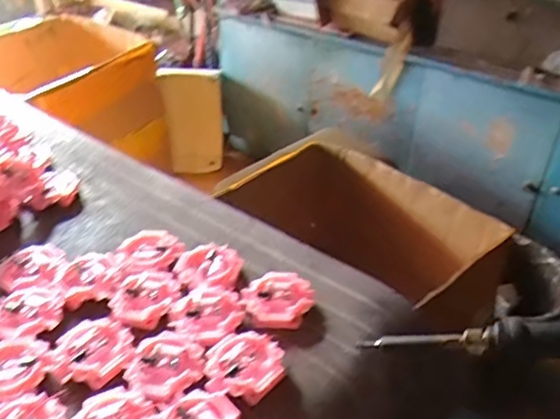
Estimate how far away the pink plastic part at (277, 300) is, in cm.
44.0
